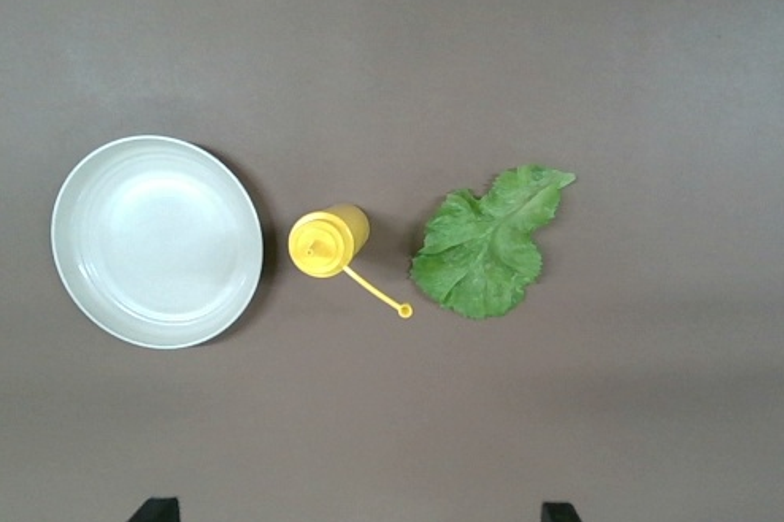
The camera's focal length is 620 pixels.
- Can you estimate how wide the leaf actually is? Don't use digits.
- Four inches
- between the leaf and the yellow bottle which is further from camera
- The leaf
- Length of the leaf? Don't use digits.
- Six inches
